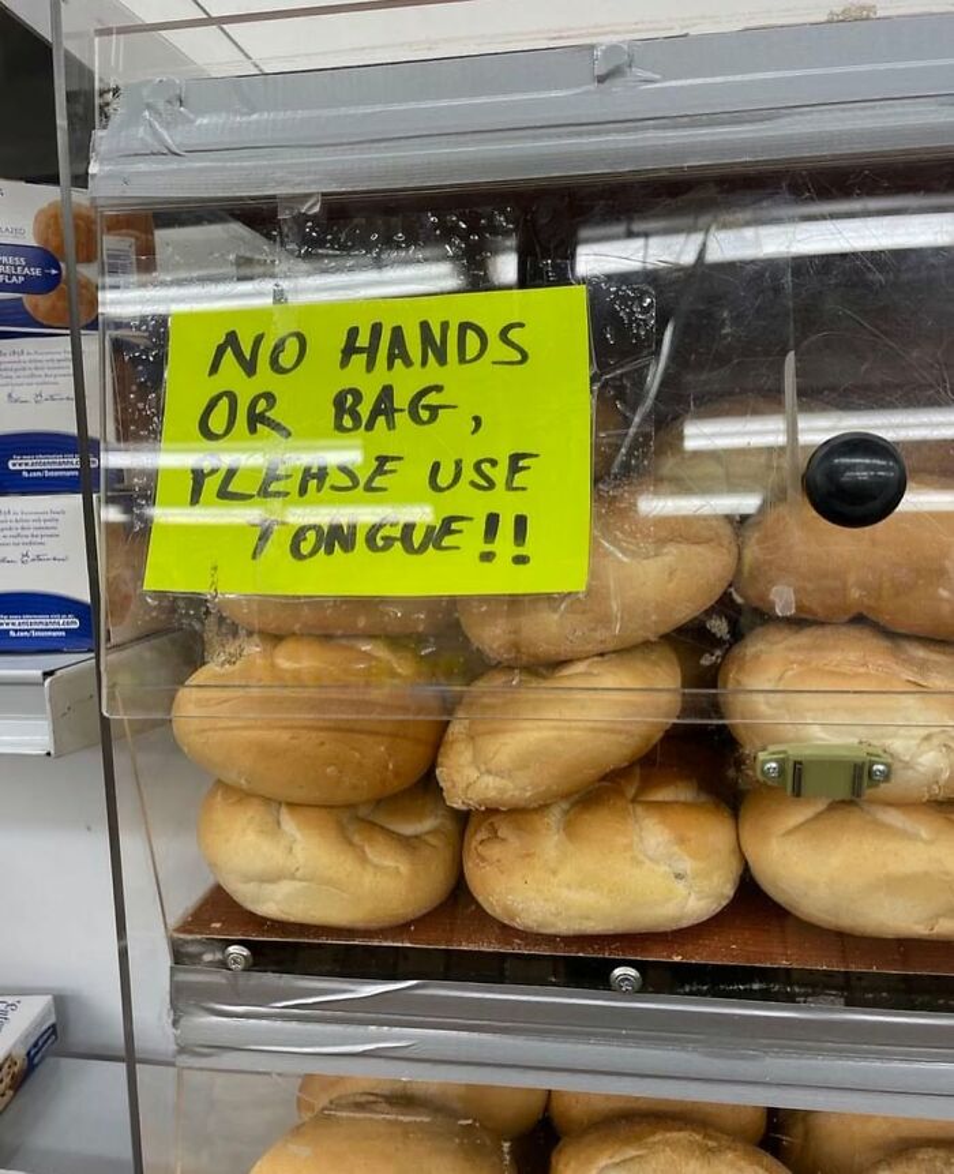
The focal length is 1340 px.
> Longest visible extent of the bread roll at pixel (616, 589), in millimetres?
Looks like 158 millimetres.
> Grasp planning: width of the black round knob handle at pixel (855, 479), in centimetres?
About 5.6 centimetres, judging by the image.
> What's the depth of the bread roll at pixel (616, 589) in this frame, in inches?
It's roughly 29.4 inches from the lens.
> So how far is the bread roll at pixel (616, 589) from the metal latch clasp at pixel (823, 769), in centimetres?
15.0 centimetres or so.
